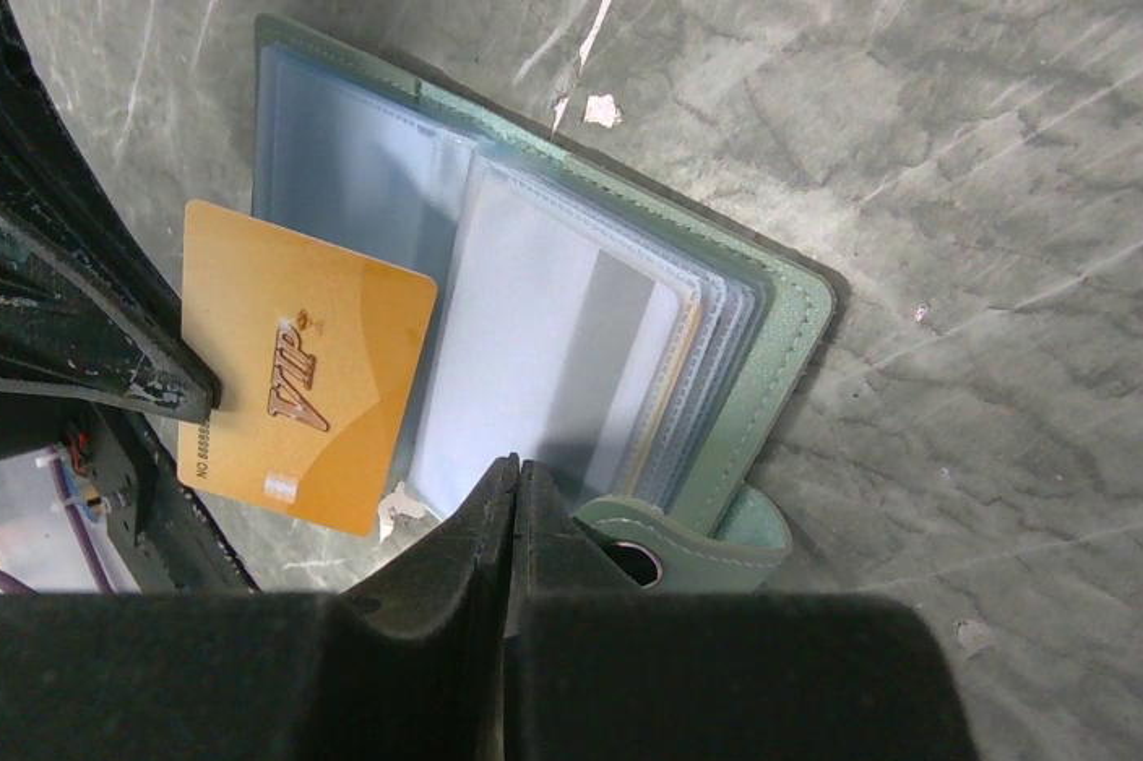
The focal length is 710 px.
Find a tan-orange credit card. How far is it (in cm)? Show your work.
Pixel: (307, 391)
Edge pixels: (188, 343), (405, 404)
Span in the image = √((405 − 188)² + (404 − 343)²) = 225 px
True span ≈ 5.2 cm
Distance from the camera = focal length × true span / span in the image = 710 × 5.2 / 225 = 16.4 cm
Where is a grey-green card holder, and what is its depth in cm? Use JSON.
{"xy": [796, 325], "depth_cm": 11.6}
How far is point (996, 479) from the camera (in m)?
0.105
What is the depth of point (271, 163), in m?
0.180
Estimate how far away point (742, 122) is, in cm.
11.6
